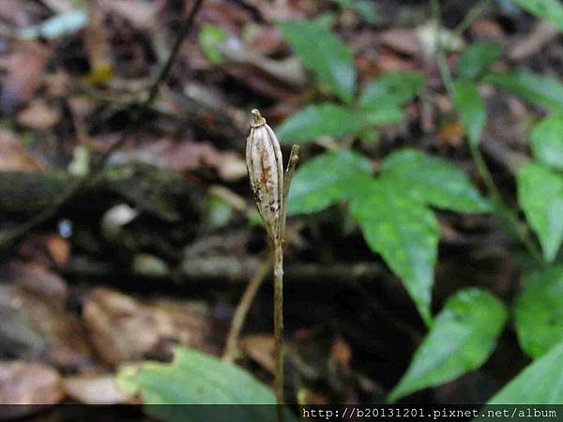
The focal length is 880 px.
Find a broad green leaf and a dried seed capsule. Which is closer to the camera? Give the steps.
Broad green leaf: pixel (400, 236), depth ≈ 23.0 cm
Dried seed capsule: pixel (266, 173), depth ≈ 16.6 cm
Comparison: 16.6 < 23.0
Closer: dried seed capsule
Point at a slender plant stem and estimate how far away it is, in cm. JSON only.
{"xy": [280, 282], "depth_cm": 17.7}
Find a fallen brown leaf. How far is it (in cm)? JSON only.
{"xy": [140, 325], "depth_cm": 27.9}
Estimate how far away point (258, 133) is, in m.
0.163
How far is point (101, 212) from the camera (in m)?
0.308
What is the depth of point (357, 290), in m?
0.294
